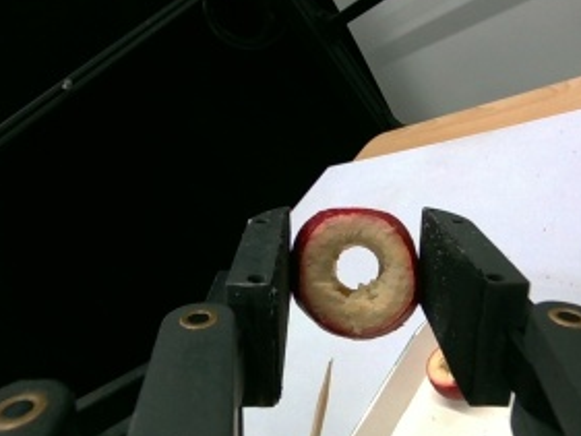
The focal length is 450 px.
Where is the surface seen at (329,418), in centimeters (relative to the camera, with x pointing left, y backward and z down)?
(-2.5, -28.0, 12.6)

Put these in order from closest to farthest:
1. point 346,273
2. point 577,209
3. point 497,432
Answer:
point 497,432
point 577,209
point 346,273

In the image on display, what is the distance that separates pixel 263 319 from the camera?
70mm

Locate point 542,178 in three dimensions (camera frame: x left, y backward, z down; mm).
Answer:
(-182, -312, -28)

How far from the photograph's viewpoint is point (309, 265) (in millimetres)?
83

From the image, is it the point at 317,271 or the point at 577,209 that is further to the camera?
the point at 577,209

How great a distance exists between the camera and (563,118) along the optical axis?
1.137 feet

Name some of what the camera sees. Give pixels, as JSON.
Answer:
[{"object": "cored ring", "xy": [356, 271]}]

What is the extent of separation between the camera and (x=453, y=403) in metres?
0.22

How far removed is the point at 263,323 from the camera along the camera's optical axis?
0.229 ft

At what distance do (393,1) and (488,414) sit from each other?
157.8 centimetres

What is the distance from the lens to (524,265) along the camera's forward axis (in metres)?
0.26

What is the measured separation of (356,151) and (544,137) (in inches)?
46.33

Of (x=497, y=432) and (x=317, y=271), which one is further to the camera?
(x=497, y=432)

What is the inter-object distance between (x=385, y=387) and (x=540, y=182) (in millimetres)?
185

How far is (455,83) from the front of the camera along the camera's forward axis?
1.54 m

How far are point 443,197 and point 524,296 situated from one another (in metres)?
0.33

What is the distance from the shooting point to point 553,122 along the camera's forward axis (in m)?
0.35
